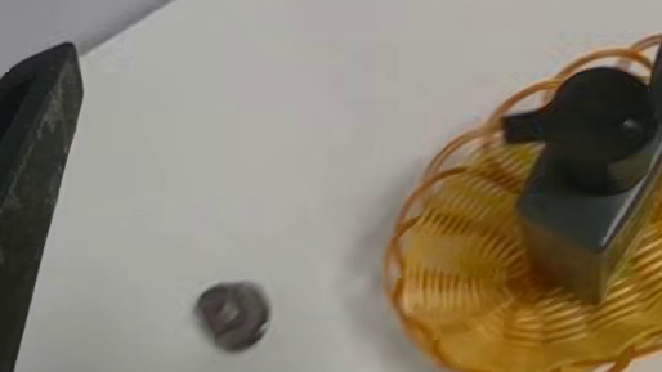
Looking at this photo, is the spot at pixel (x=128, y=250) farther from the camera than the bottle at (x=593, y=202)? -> yes
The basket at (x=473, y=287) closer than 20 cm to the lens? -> no
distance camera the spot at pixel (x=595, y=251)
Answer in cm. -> 29.5 cm
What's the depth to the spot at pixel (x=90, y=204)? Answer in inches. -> 19.5 in
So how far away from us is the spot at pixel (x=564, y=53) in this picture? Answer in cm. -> 43.0 cm
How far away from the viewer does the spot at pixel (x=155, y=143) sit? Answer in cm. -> 49.4 cm
